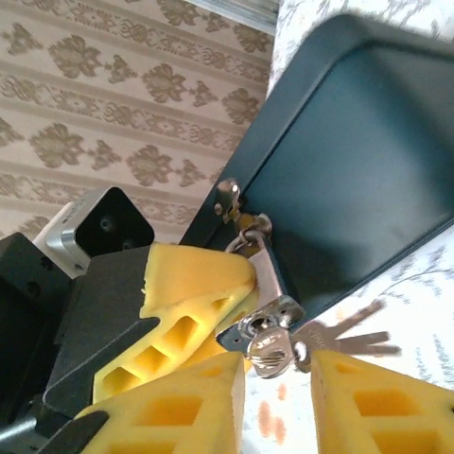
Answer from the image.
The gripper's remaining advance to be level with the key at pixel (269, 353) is 0.02m.
